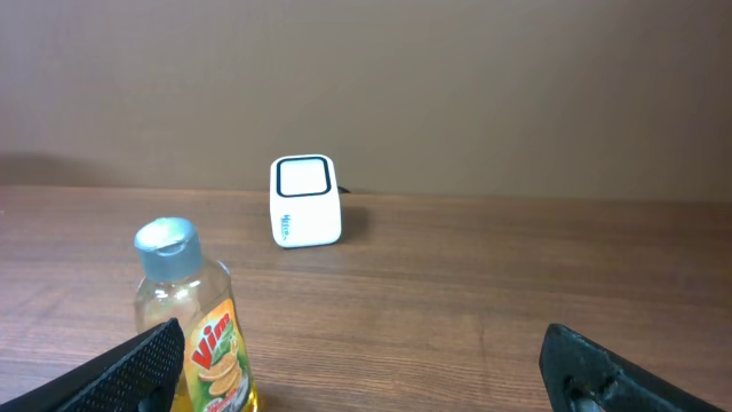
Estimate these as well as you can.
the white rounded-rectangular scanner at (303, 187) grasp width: 8.7 centimetres
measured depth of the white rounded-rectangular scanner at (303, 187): 49.9 centimetres
